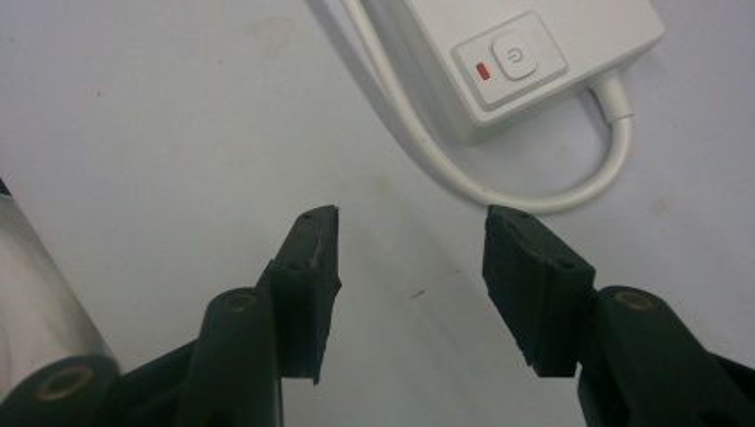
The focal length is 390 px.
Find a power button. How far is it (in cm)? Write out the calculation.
Position in the image: (515, 56)
Opposite edges: (504, 36), (525, 75)
Span in the image = √((525 − 504)² + (75 − 36)²) = 44 px
Real span ≈ 1.8 cm
Depth = focal length × real span / span in the image = 390 × 1.8 / 44 = 16.0 cm
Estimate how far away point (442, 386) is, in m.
0.160
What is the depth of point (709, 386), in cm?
5.0
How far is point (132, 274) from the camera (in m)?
0.168
